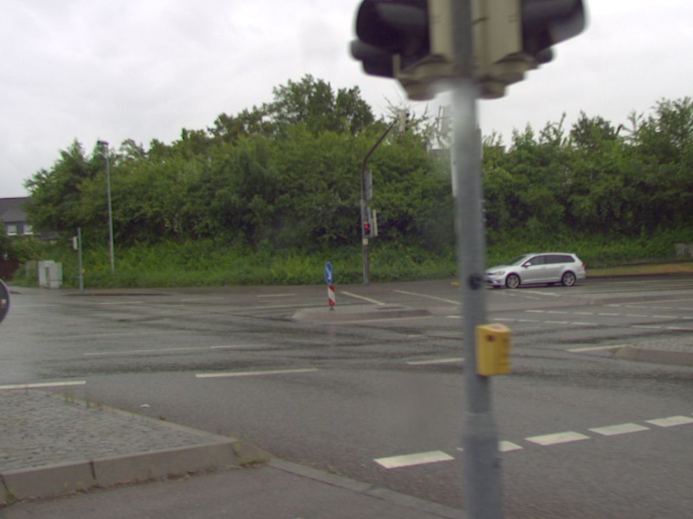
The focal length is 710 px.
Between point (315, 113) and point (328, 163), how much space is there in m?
12.3

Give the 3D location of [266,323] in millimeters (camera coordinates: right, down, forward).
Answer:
(-1930, 1514, 17456)

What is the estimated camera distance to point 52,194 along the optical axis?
48.6 m

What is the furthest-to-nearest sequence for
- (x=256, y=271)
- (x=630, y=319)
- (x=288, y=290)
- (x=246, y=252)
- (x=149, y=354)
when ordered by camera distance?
(x=246, y=252), (x=256, y=271), (x=288, y=290), (x=630, y=319), (x=149, y=354)

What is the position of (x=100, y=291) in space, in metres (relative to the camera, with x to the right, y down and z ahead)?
(-11.47, 1.44, 34.06)

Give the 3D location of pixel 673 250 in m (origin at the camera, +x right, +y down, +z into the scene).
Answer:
(18.44, -0.45, 38.87)

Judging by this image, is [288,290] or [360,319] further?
[288,290]

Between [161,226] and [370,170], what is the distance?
13224mm

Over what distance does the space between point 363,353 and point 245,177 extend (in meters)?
29.0

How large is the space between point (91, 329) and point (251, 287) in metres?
19.3

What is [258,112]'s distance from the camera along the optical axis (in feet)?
166

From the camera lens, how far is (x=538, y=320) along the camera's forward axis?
1607 centimetres

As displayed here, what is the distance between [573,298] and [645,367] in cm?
1122

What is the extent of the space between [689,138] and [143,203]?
32.3 meters

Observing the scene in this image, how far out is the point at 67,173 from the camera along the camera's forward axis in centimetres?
4860

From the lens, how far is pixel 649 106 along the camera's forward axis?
41529 millimetres

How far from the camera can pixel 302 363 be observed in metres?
10.5

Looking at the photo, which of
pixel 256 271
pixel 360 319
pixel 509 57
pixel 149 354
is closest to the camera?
pixel 509 57

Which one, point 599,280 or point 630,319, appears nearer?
point 630,319

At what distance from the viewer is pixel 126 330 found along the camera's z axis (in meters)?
16.7

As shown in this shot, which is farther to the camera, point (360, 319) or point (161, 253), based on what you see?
point (161, 253)

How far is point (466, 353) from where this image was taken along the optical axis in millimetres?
11287

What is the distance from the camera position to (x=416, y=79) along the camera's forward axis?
311 cm
